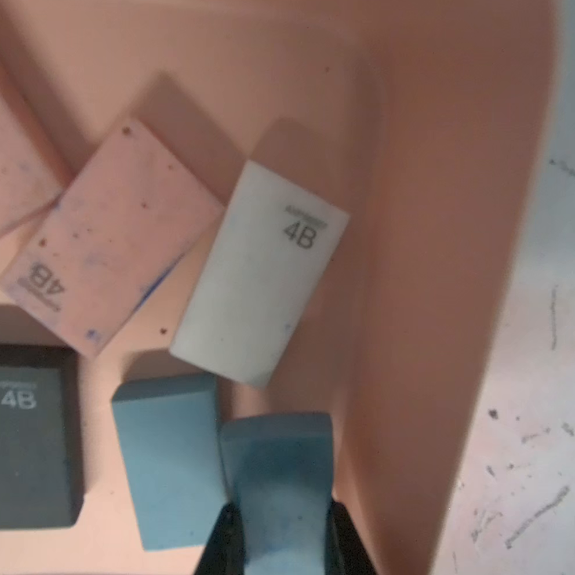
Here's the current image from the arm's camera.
the pale eraser seen at x=283, y=229 end-to-end length = 4.5 cm.
the pale eraser seen at x=283, y=229 aperture needed = 2.4 cm.
Distance (the blue eraser seen at x=279, y=449, the pale eraser seen at x=283, y=229) = 4.4 cm.
